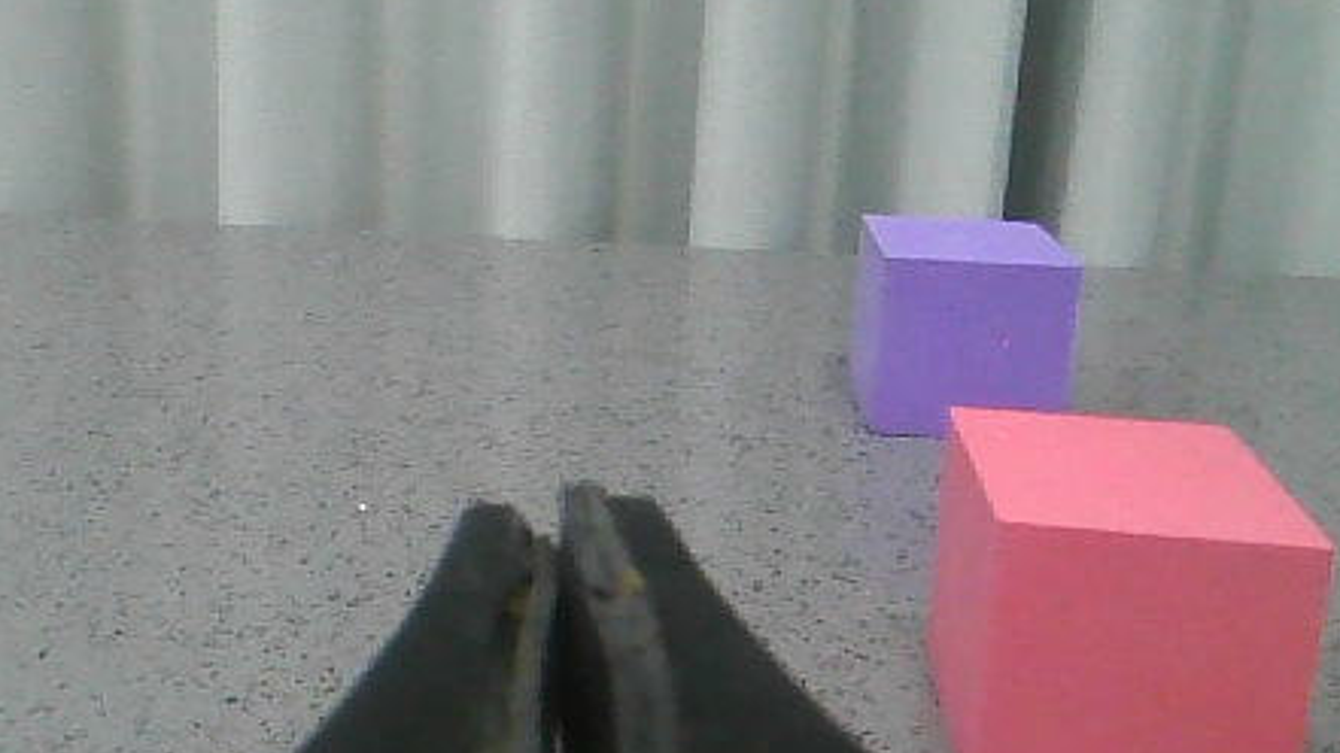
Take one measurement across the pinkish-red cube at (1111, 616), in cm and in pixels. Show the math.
Real span ~ 7.6 cm
Edges: (935, 601), (1319, 635)
Apparent span = sqrt((1319 - 935)**2 + (635 - 601)**2) = 386 px
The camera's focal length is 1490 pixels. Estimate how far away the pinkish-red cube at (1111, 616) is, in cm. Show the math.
Distance from the camera = focal length * real span / apparent span = 1490 * 7.6 / 386 = 29.3 cm
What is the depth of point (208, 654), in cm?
33.9
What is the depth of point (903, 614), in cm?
36.6
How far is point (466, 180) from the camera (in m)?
0.736
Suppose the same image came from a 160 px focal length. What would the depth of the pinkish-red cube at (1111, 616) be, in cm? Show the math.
Distance from the camera = focal length * real span / apparent span = 160 * 7.6 / 386 = 3.2 cm
